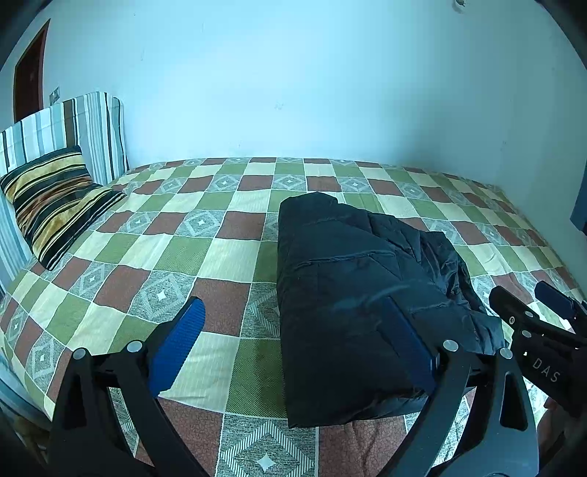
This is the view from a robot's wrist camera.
Q1. What's the z-distance of the spot at (x=349, y=207) from the camera? Roughly is fine. Answer in a sentence.
A1. The depth of the spot at (x=349, y=207) is 14 in.

Q2. Depth to the bed at (x=234, y=205), please. Roughly is fine. Answer in a sentence.
A2. Along the camera's viewing axis, the bed at (x=234, y=205) is 22 in out.

Q3. 20 in — is the spot at (x=318, y=354) closer than that to the camera? (Y/N)
A3. Y

Q4. does the spot at (x=374, y=391) sit closer to the lens than the spot at (x=335, y=57) does
(Y/N)
A4. Y

Q5. Which is further off, the spot at (x=206, y=273) or the spot at (x=190, y=149)? Answer in a sentence.
A5. Given the spot at (x=206, y=273) and the spot at (x=190, y=149), the farther one from the lens is the spot at (x=190, y=149).

Q6. I need the actual distance from the spot at (x=273, y=189) to the bed at (x=234, y=205), not the on-screen one. Roughly is fine. Answer in a sentence.
A6. In the real scene, the spot at (x=273, y=189) and the bed at (x=234, y=205) are separated by 5 in, point to point.

Q7. At what distance from the camera does the spot at (x=273, y=189) appear? Roughly is fine. Answer in a sentence.
A7. In this image, the depth of the spot at (x=273, y=189) is roughly 25 in.

Q8. Not the pixel distance, the real one: how far is the spot at (x=335, y=57) from the spot at (x=374, y=391)? Roughly is fine. Answer in a sentence.
A8. The spot at (x=374, y=391) lies at a distance from the spot at (x=335, y=57) of about 37 in.

